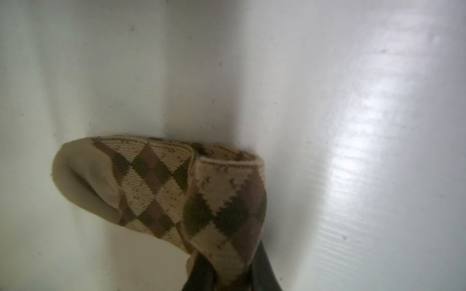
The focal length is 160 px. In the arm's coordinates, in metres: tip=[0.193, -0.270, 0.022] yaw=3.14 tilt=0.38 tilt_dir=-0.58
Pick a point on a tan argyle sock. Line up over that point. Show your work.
Tan argyle sock: pixel (125, 184)
Spot straight below the gripper: (239, 219)
Error right in the picture ≈ -0.084 m
Error up in the picture ≈ 0.017 m
Picture right, in the arm's axes = (cos(yaw), sin(yaw)) = (cos(3.14), sin(3.14)) = (-1.000, 0.002)
Picture up, in the arm's axes = (-sin(yaw), cos(yaw)) = (-0.002, -1.000)
Move = error right * picture right + error up * picture up = -0.084 * (-1.000, 0.002) + 0.017 * (-0.002, -1.000) = (0.084, -0.017) m
Target = tip + move = (0.193, -0.270) + (0.084, -0.017) = (0.277, -0.287) m
Length of the move = sqrt(0.084^2 + (-0.017)^2) = 0.086 m
Already lined up (within 0.02 m)? 0.086 >= 0.02, so no
